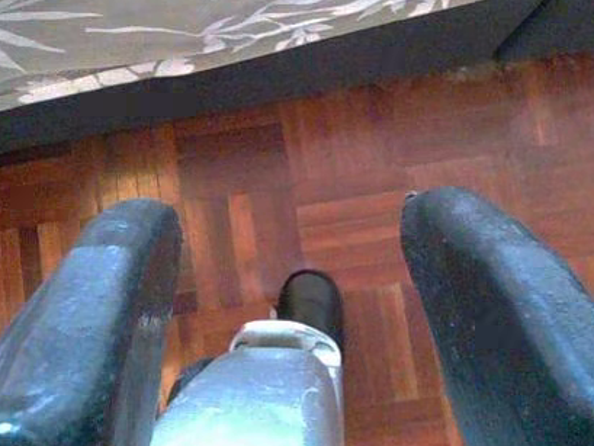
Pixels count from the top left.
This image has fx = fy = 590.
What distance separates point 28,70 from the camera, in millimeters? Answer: around 417 mm
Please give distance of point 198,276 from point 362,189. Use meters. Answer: around 0.224 m
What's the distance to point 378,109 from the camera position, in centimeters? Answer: around 68.3 cm
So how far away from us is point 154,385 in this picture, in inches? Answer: around 3.3 in
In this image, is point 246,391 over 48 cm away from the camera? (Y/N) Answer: N
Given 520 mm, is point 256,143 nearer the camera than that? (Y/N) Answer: N
